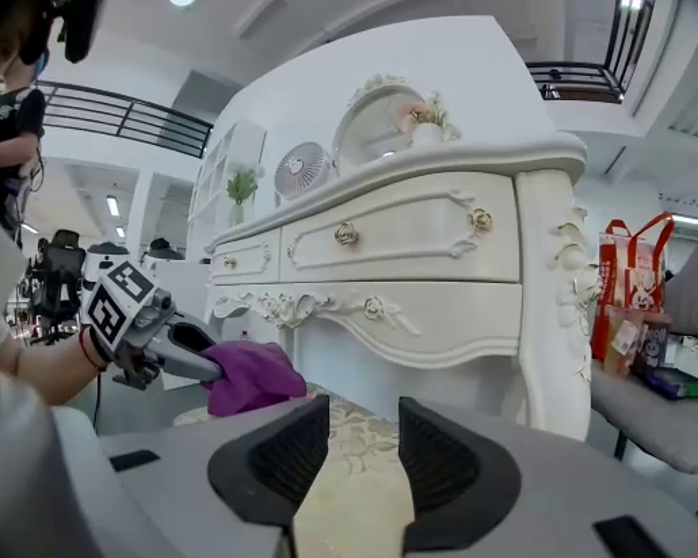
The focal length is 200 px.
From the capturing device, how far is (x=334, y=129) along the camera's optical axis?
3.148ft

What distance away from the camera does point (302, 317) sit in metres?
0.35

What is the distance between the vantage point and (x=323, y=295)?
1.049ft

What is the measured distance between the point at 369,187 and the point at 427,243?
0.376ft

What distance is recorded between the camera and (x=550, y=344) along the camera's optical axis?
0.451 feet

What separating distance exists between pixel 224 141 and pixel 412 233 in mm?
1994

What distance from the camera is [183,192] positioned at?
316.9 cm

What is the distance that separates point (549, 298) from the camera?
14.6 cm

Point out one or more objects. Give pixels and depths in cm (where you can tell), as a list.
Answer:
- seat [347,499]
- cloth [254,374]: 23.1 cm
- red bag [630,282]

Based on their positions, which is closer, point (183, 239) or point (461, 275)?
point (461, 275)

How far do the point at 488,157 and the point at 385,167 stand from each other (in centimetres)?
11.9

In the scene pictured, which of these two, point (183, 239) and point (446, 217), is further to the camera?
point (183, 239)

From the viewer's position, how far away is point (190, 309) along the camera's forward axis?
3.719ft

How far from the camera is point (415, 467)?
0.240 feet

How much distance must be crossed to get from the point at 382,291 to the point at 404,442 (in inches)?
6.72

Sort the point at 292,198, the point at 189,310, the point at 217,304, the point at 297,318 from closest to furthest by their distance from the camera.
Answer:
the point at 297,318 → the point at 292,198 → the point at 217,304 → the point at 189,310

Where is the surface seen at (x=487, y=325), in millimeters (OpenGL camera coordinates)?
(138, -45, -175)

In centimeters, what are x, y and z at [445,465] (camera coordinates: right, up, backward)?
(3.7, -7.2, -5.6)
